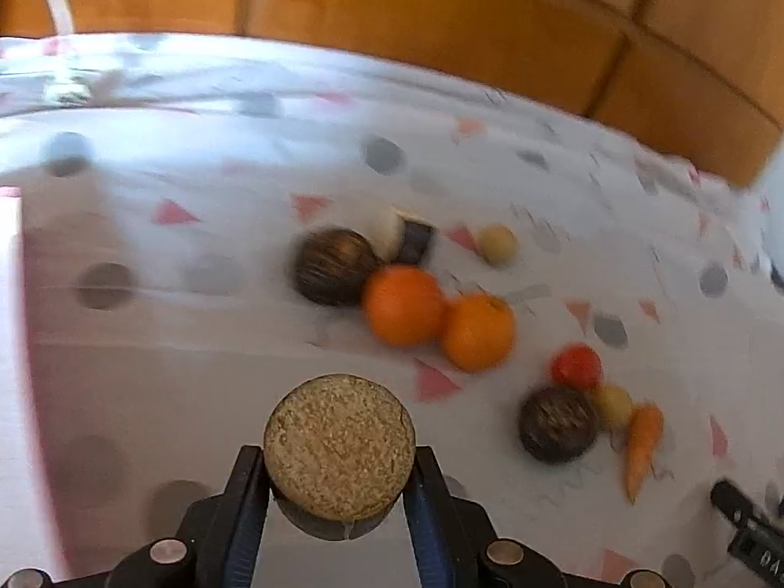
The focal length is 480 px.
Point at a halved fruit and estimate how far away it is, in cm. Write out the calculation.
Pixel: (340, 454)
Edges: (270, 479), (414, 432)
Span in the image = √((414 − 270)² + (479 − 432)²) = 151 px
Physical span ≈ 3.4 cm
Distance = focal length × physical span ÷ span in the image = 480 × 3.4 ÷ 151 = 10.8 cm
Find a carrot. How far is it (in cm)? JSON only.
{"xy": [642, 439], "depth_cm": 21.7}
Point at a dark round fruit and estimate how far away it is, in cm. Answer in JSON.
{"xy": [332, 265], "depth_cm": 23.1}
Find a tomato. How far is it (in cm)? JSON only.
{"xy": [576, 365], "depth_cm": 23.1}
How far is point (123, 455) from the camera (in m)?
0.170
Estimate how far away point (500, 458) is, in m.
0.208
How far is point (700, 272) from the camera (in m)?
0.321
